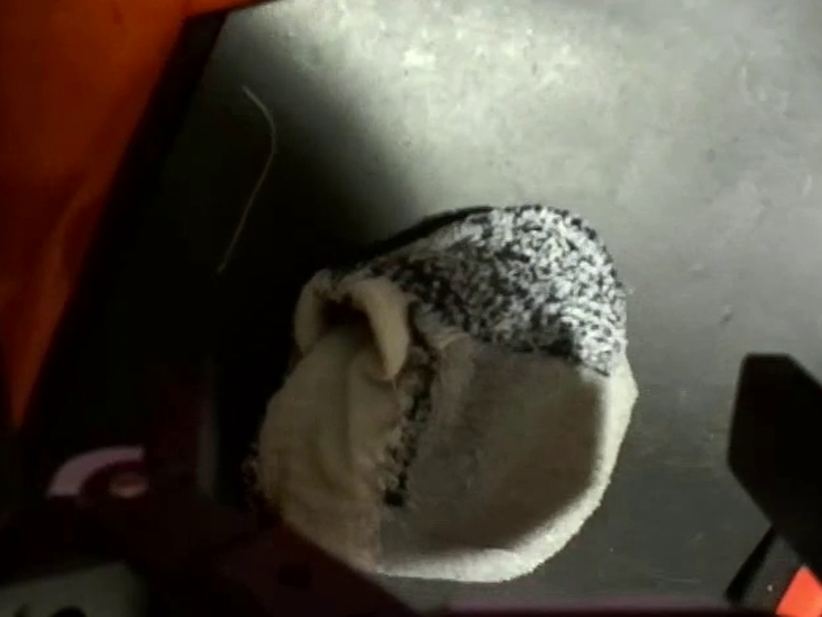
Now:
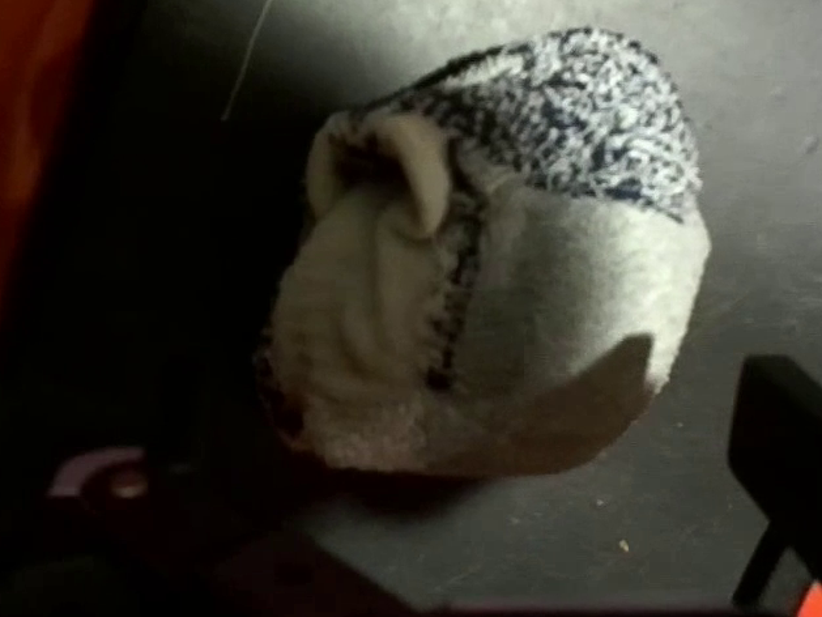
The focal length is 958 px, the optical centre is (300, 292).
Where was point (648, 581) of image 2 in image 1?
out of view
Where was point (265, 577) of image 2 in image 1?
on the gripper
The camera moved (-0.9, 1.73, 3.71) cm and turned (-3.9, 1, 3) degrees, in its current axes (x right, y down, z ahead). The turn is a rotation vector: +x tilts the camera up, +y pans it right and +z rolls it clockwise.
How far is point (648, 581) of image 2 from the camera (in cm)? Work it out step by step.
Same point in image 1: out of view, so can't triangulate
Depth: about 25.5 cm
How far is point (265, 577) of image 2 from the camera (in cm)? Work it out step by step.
Same point in image 1: it moves with the camera, so can't triangulate
Depth: about 9.1 cm
